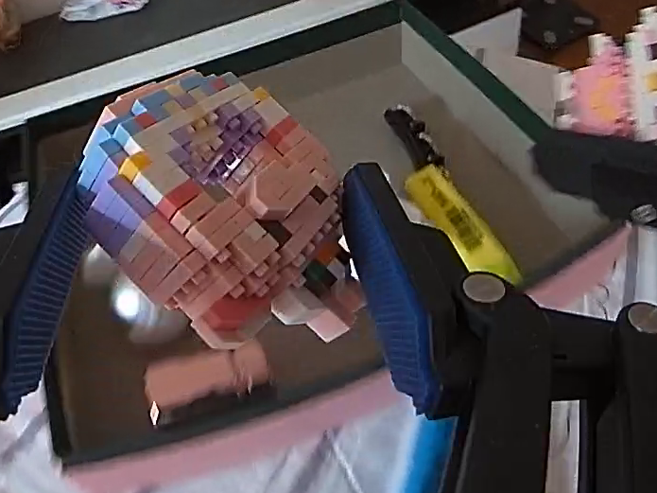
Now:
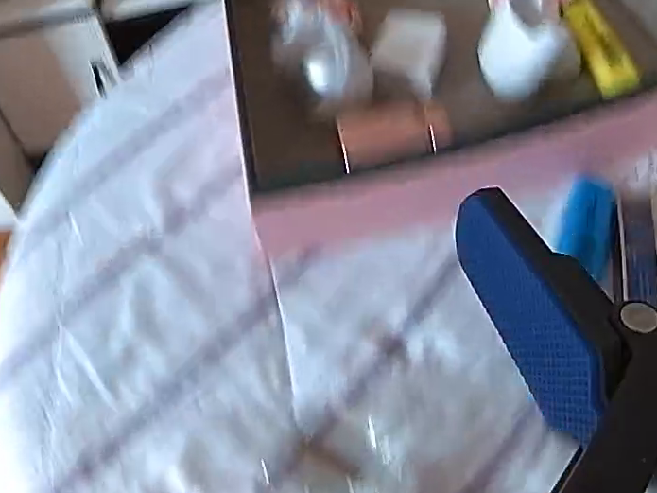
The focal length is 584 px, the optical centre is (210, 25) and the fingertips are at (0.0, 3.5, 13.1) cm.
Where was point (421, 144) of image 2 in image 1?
[235, 391]
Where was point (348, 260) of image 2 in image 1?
out of view
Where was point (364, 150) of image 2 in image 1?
[174, 402]
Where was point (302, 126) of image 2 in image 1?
[122, 346]
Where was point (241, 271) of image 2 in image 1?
out of view
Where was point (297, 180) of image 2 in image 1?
[101, 451]
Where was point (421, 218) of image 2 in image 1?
[254, 454]
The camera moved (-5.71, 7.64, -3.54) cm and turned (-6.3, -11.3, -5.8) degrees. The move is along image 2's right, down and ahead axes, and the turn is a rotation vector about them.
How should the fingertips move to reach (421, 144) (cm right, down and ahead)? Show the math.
Match in image 1: (235, 391)
Lens distortion: too large to triangulate
Depth by eye ≈ 24.7 cm
Right of the camera ≈ 9.5 cm
Down from the camera ≈ 5.4 cm
From the fingertips = (right, down, depth) − fingertips = (9.5, 5.4, 24.7) − (0.0, 3.5, 13.1) = (9.5, 1.9, 11.6) cm
Would closing now pinch that exact spot? no
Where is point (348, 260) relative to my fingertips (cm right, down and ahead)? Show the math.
Match in image 1: out of view, so can't triangulate
Depth by eye ≈ 25.8 cm
Right of the camera ≈ 6.6 cm
Down from the camera ≈ 11.3 cm
From the fingertips = (right, down, depth) − fingertips = (6.6, 11.3, 25.8) − (0.0, 3.5, 13.1) = (6.6, 7.8, 12.7) cm
Would closing now pinch that exact spot? no
